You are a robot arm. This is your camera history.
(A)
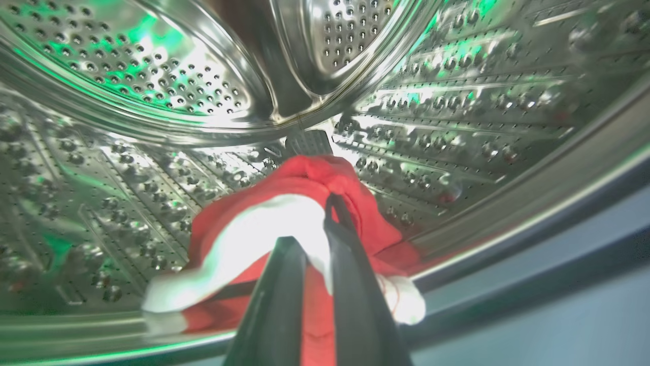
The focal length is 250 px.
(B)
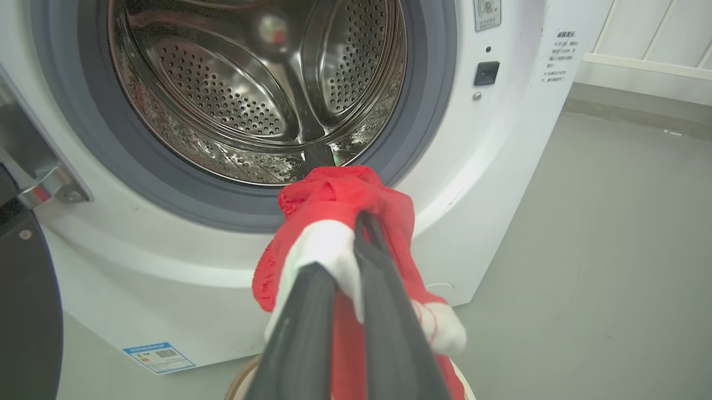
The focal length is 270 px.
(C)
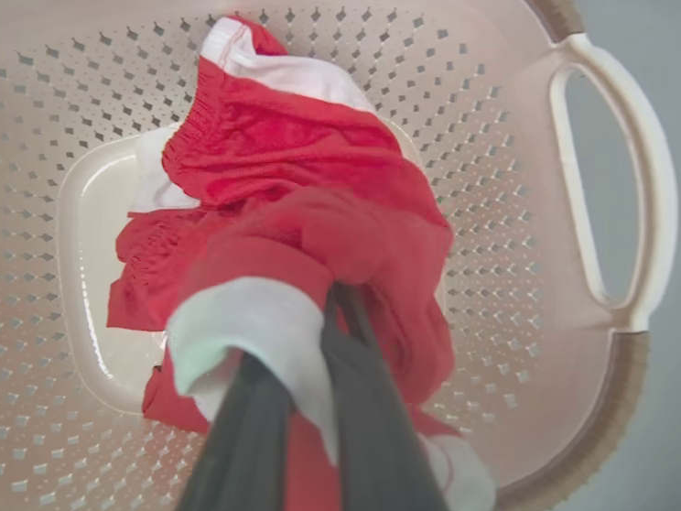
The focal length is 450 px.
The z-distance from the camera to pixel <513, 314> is 24.8 centimetres.
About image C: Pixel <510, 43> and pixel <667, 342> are 28.0 centimetres apart.
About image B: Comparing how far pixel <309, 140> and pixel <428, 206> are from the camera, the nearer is pixel <428, 206>.
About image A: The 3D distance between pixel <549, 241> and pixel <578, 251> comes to 1.2 centimetres.
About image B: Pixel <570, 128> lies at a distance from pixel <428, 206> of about 123.3 centimetres.
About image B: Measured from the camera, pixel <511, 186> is 35.1 centimetres away.
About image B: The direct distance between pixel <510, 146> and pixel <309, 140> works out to 48.6 centimetres.
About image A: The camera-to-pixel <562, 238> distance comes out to 10.8 centimetres.
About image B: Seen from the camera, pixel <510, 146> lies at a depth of 30.7 centimetres.
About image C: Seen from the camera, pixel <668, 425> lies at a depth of 35.0 centimetres.
